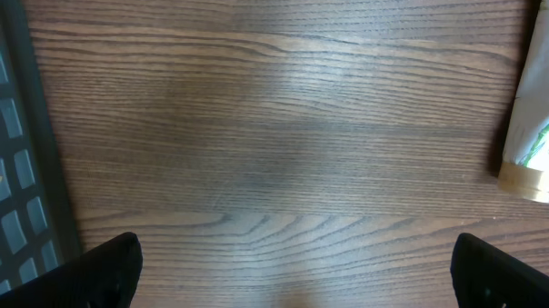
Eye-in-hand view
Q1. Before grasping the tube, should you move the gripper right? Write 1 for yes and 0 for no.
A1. 1

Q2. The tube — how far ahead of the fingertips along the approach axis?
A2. 142 millimeters

